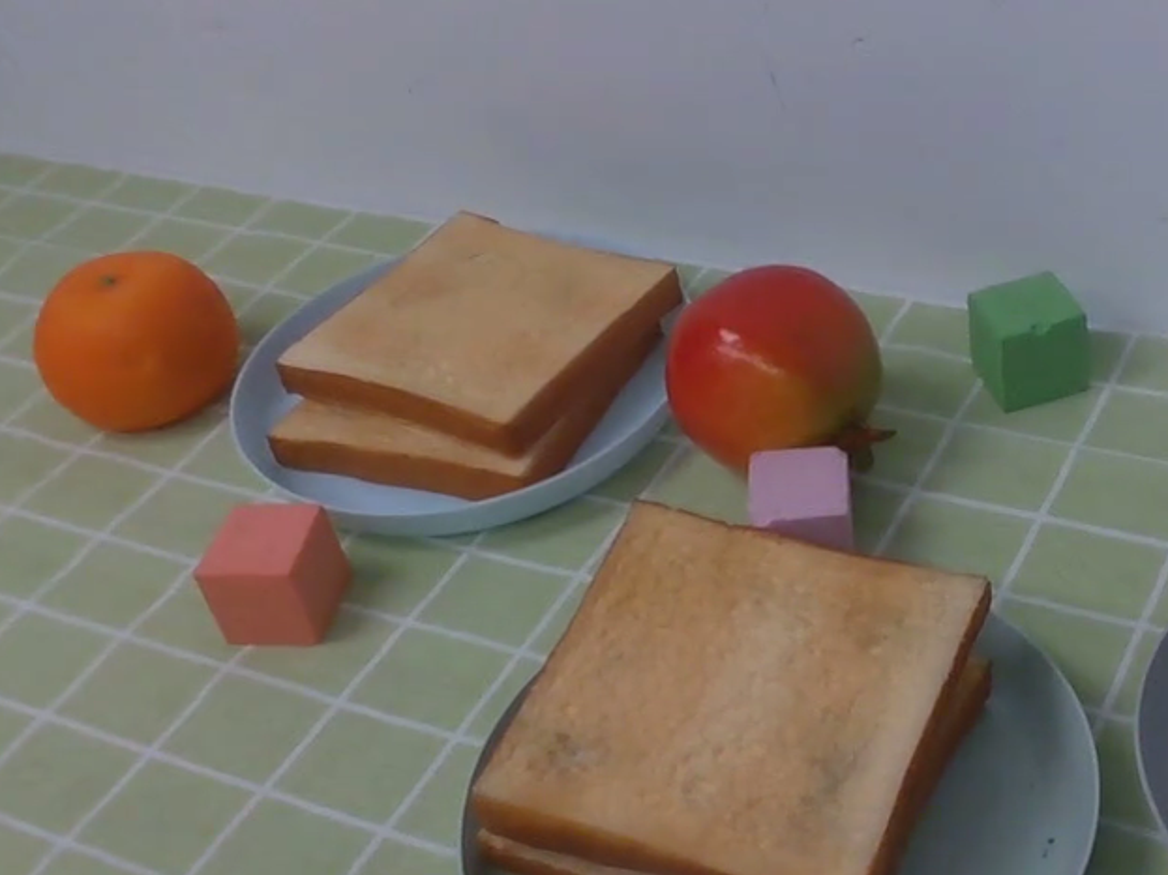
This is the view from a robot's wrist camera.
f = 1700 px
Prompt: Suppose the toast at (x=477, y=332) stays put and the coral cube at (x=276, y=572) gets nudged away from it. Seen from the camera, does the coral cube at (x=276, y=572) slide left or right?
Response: left

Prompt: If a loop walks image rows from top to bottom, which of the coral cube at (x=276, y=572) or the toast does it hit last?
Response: the coral cube

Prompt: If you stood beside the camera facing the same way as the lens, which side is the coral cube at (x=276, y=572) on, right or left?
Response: left

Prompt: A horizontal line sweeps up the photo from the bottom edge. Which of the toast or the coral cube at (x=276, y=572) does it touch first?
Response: the coral cube

